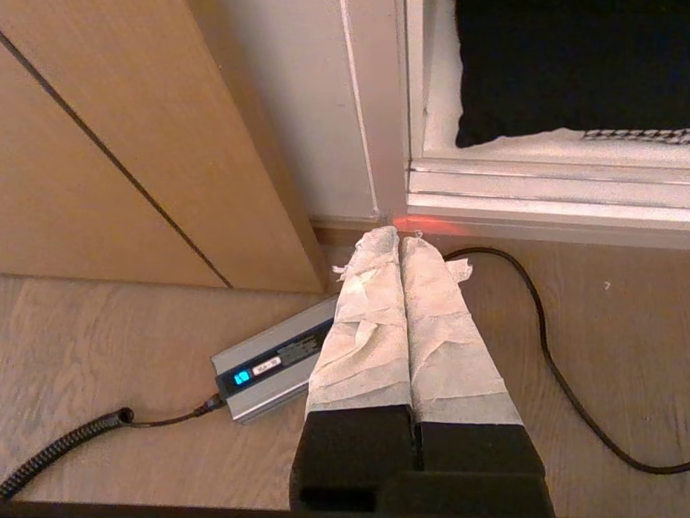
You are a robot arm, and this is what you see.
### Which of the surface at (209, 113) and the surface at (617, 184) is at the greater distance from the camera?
surface at (617, 184)

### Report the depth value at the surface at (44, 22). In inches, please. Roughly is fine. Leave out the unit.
14

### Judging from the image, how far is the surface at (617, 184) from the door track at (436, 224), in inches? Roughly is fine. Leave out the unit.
11

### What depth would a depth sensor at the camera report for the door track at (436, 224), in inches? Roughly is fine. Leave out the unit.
31

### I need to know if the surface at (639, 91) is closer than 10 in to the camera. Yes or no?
no

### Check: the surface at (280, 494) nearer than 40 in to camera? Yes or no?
yes

